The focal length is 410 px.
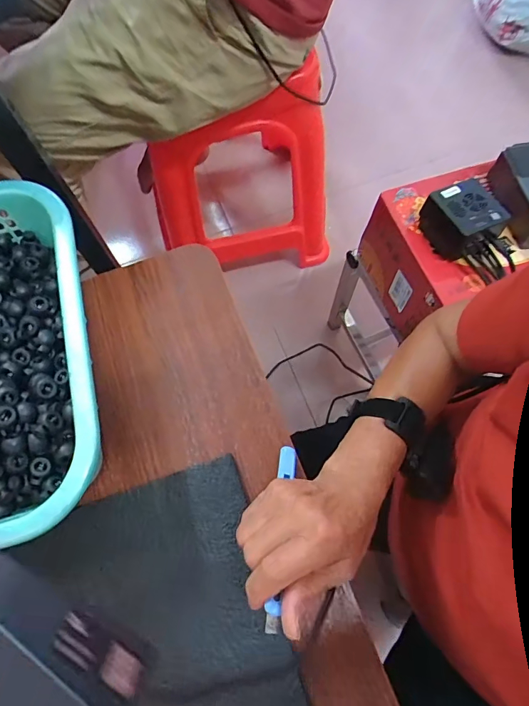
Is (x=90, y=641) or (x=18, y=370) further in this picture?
(x=18, y=370)

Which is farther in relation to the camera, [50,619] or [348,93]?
[348,93]

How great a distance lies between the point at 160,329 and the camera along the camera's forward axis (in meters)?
0.422

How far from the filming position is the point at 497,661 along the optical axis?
0.308m

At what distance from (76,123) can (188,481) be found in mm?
523

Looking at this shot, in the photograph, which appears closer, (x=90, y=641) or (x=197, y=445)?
(x=90, y=641)

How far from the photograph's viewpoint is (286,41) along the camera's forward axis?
1.805ft

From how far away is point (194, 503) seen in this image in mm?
353

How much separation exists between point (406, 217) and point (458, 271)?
10.0 centimetres

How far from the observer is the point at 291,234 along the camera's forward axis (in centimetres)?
91.5

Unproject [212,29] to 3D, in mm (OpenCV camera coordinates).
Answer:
(-64, -396, 508)

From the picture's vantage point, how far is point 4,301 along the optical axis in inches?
14.79

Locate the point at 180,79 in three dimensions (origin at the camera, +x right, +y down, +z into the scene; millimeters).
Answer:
(-112, -362, 549)

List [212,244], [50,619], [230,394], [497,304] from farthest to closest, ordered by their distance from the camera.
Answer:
[212,244], [230,394], [497,304], [50,619]

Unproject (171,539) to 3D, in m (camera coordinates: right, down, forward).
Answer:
(-0.077, 0.154, 0.342)

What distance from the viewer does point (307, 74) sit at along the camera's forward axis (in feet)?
2.089

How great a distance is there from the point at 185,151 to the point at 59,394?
1.722 ft

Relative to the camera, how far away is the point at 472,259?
1.751 ft

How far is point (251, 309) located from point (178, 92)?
0.497 metres

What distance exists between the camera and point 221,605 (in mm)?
330

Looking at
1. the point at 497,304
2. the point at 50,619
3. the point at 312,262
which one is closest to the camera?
the point at 50,619

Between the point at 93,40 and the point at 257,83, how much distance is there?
210 millimetres

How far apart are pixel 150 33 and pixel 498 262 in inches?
20.52
